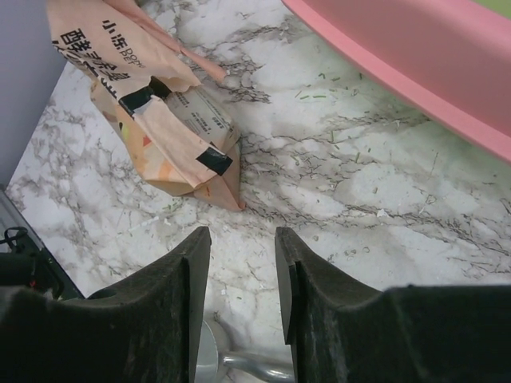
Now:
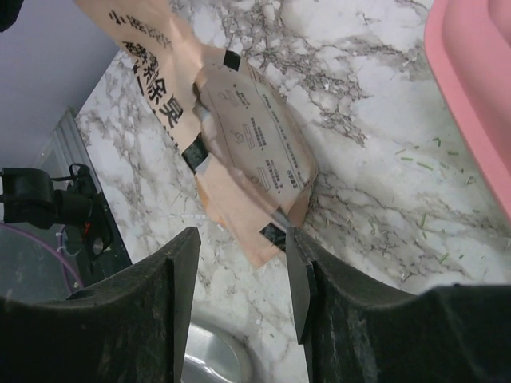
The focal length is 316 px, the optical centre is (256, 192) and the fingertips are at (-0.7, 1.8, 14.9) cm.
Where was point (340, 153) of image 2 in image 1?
[252, 115]
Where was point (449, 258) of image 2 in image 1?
[361, 156]
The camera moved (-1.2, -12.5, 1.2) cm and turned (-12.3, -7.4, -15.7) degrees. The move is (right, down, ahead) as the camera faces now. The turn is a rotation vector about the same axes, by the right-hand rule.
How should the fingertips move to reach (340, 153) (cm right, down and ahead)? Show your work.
Same point in image 1: (252, 115)
Lens distortion: small
With the camera's turn undone = (252, 115) rotated by (12.3, 7.4, 15.7) degrees = (327, 45)
Parallax in y = 45 - 153 = -108 px
Pixels from centre = 45 - 192 = -147 px
Depth = (focal length × move down - pixels from centre × move ahead) / parallax = (316 × (-12.5) - (-147) × 1.2) / (-108) = (-3950 - (-176.4)) / (-108) = -3773.6 / (-108) = 34.9 cm
Right of the camera = (x - centre x) × depth / focal length = (340 - 256) × 34.9 / 316 = 9.3 cm
Down from the camera = (y - centre y) × depth / focal length = (153 - 192) × 34.9 / 316 = -4.3 cm
Offset = (right, down, depth) - fingertips = (9.3, -4.3, 34.9) - (-0.7, 1.8, 14.9) = (10.0, -6.1, 20.0) cm
Would closing now pinch that exact spot? no
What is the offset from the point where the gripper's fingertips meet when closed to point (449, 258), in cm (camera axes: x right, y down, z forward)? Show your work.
Same point in image 1: (361, 156)
Lens distortion: small
With the camera's turn undone = (361, 156) rotated by (12.3, 7.4, 15.7) degrees = (430, 121)
Parallax in y = 121 - 258 = -137 px
Pixels from centre = 121 - 192 = -71 px
Depth = (focal length × move down - pixels from centre × move ahead) / parallax = (316 × (-12.5) - (-71) × 1.2) / (-137) = (-3950 - (-85.2)) / (-137) = -3864.8 / (-137) = 28.2 cm
Right of the camera ≈ 17.4 cm
Down from the camera ≈ 6.0 cm
Offset = (right, down, depth) - fingertips = (17.4, 6.0, 28.2) - (-0.7, 1.8, 14.9) = (18.1, 4.2, 13.3) cm
Would closing now pinch that exact spot? no
